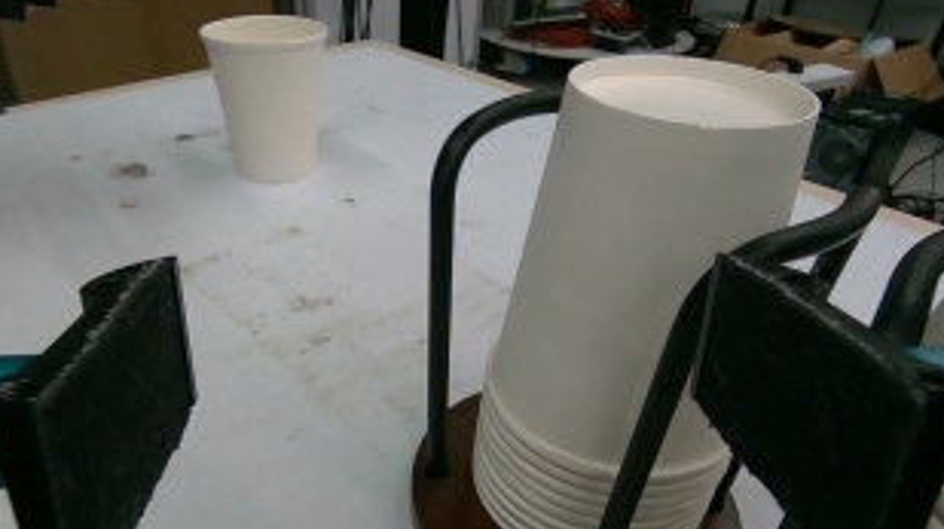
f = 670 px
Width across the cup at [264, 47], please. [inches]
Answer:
2.4 in
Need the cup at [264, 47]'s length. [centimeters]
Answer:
11.1 cm
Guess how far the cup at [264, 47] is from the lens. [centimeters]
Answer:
38.8 cm
